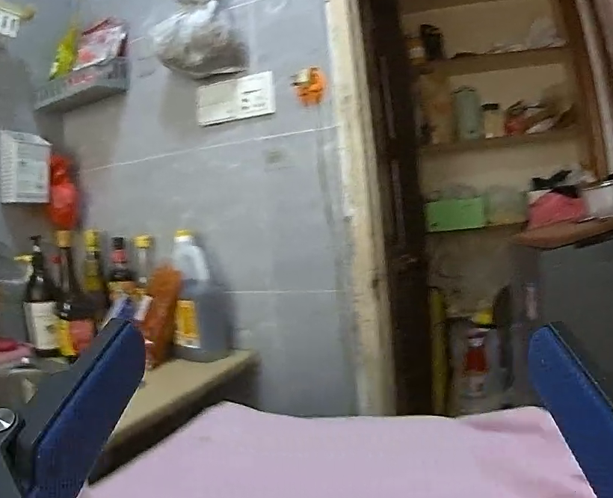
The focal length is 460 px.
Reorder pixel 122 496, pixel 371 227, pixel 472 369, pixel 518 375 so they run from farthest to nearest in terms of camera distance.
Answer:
pixel 472 369 > pixel 518 375 > pixel 371 227 > pixel 122 496

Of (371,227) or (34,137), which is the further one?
(34,137)

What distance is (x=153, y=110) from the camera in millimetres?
962

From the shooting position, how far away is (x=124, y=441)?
1.828ft

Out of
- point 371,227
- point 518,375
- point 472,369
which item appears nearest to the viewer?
point 371,227

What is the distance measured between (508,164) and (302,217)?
4.729 ft

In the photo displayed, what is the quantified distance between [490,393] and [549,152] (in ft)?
3.600

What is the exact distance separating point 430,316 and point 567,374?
166.4 cm

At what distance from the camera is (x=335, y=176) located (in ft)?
2.723

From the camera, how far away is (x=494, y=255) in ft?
6.446

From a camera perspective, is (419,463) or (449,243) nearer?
(419,463)

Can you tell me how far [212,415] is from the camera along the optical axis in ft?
1.905

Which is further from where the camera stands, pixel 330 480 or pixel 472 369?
pixel 472 369

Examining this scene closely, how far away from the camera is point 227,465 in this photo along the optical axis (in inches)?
17.80

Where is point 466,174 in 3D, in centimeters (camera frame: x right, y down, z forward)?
(73.4, -33.1, 199.7)

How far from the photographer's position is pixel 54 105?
0.984m

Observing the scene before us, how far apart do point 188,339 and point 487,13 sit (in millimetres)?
1977

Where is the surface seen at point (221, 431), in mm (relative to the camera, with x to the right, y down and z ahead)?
(-106, 228, 535)

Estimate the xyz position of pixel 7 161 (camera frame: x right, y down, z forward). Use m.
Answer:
(-0.682, -0.175, 0.871)

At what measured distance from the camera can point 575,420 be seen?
0.081m

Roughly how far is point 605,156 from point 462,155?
26.27 inches

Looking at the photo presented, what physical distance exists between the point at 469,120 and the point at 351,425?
1746 millimetres

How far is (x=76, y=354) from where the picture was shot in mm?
828
